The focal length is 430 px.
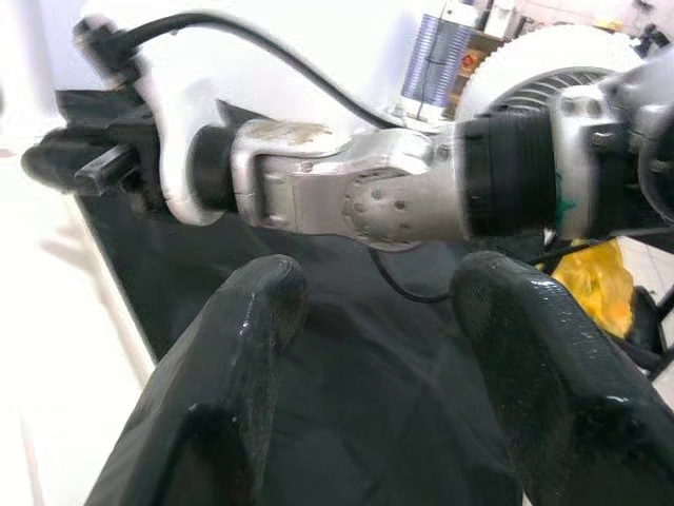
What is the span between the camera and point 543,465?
0.066 metres

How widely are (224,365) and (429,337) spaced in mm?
287

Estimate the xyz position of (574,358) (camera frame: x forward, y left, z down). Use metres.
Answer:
(0.061, -0.033, 0.015)

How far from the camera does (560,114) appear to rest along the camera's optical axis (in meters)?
0.170

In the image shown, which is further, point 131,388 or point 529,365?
point 131,388

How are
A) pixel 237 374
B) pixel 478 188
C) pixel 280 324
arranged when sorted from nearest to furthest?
pixel 237 374
pixel 280 324
pixel 478 188

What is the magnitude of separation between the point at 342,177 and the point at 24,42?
304 mm

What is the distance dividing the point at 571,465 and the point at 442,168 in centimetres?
14.5

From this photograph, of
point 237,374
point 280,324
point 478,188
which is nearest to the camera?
point 237,374

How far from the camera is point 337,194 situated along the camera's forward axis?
21.1 centimetres

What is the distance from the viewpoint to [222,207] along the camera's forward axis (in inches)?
9.00

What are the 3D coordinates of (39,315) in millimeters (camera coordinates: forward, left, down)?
(246, 175, 37)

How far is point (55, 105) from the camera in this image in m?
0.365

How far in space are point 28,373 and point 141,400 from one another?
0.202m

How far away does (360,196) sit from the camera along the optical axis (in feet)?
0.676

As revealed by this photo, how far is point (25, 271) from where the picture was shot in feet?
0.904

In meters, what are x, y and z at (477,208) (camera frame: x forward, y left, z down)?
(0.188, -0.060, -0.019)

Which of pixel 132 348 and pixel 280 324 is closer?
pixel 280 324

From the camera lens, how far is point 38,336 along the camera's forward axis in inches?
9.18

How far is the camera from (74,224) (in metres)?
0.322

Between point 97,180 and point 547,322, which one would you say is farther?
point 97,180

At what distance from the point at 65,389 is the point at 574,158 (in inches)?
9.97

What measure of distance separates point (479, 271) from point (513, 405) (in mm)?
28
